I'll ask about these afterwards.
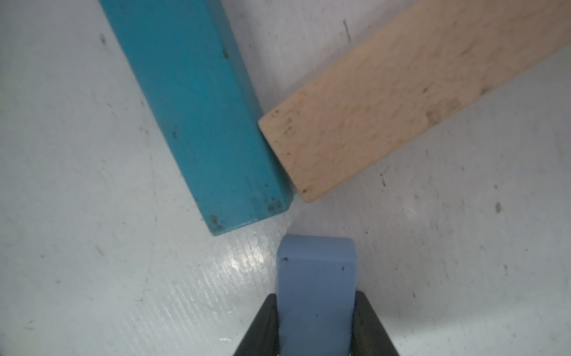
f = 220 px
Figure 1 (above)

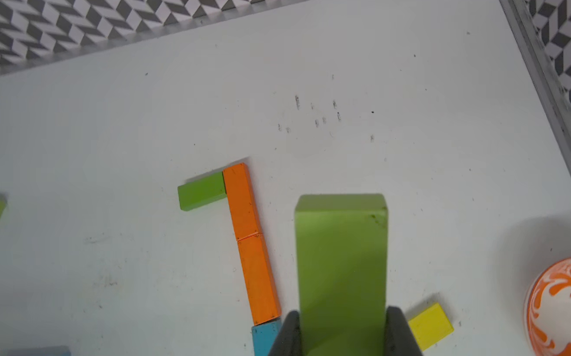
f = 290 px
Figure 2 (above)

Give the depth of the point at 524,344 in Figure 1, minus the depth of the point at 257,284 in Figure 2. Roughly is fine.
-256 millimeters.
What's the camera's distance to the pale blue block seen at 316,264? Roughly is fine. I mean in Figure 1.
76 millimeters.
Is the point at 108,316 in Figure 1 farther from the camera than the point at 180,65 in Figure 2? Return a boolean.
False
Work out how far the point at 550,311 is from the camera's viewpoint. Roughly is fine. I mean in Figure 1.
82 millimeters.
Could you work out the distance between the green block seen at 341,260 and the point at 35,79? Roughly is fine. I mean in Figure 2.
618 millimeters.
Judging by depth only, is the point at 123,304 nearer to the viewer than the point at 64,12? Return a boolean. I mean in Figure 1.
False
